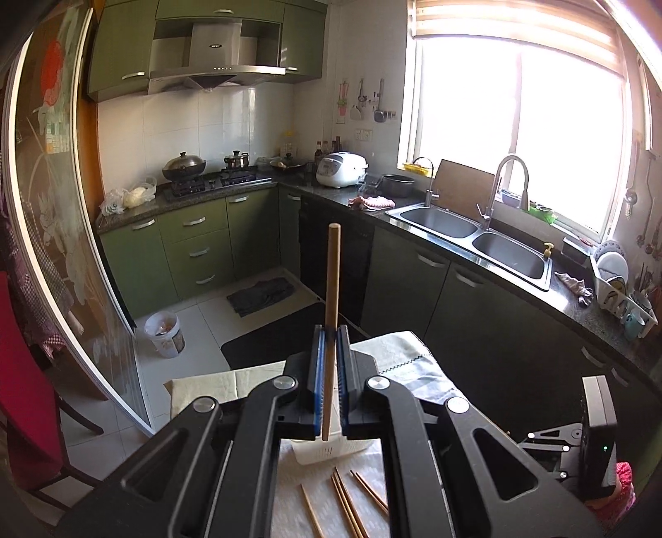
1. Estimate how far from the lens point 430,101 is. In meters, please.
1.284 meters.
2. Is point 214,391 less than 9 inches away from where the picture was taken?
No.
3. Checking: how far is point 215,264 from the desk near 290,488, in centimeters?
159.6 centimeters.
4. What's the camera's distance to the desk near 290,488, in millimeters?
297 millimeters.
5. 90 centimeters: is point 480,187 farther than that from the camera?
Yes.
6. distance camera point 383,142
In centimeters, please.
154.7 centimeters.
